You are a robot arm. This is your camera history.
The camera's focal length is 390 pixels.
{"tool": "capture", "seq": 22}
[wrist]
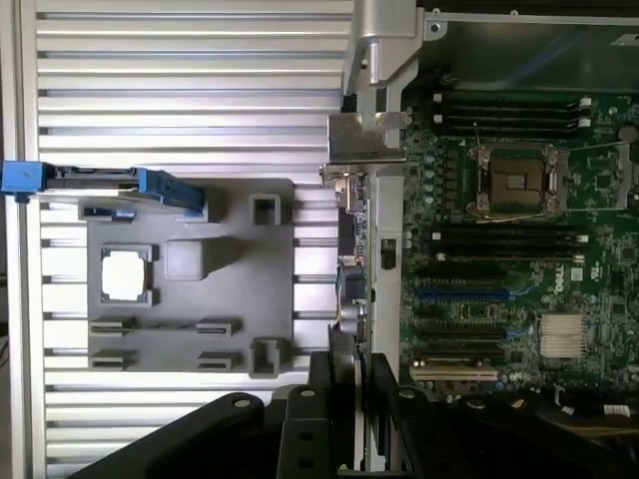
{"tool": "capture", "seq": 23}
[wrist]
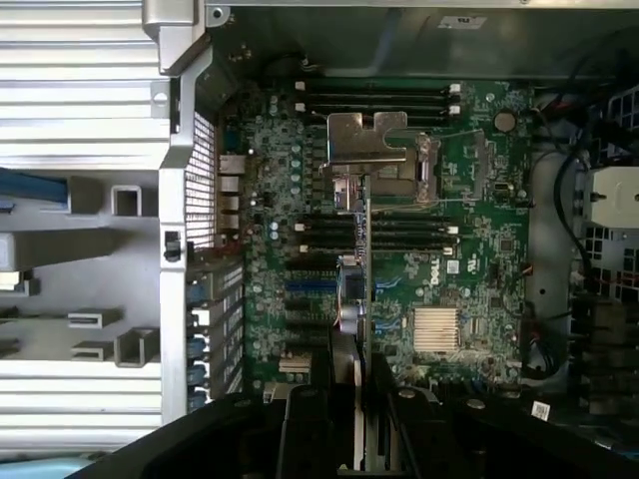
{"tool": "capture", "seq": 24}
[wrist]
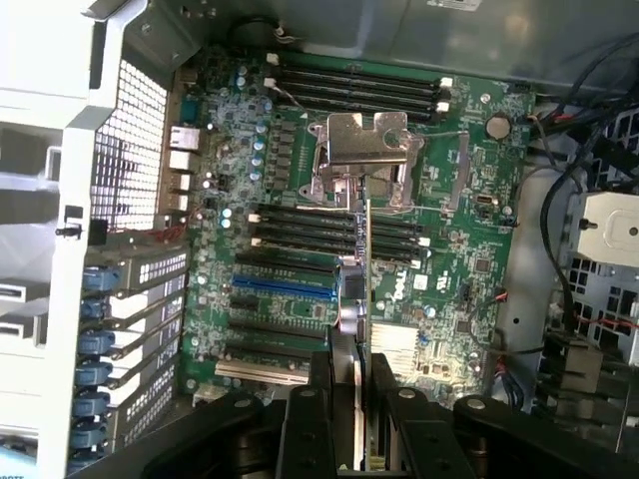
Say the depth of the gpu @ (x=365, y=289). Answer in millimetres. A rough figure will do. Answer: 141
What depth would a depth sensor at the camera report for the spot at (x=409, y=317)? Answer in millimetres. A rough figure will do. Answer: 356
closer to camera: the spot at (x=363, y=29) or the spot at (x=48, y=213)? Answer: spot at (x=363, y=29)
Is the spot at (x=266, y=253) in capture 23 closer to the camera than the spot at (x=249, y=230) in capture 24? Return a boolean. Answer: false
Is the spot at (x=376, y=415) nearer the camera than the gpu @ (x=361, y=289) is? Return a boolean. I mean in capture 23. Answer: true
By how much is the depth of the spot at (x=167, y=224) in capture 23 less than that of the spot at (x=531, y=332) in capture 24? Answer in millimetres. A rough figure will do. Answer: 120
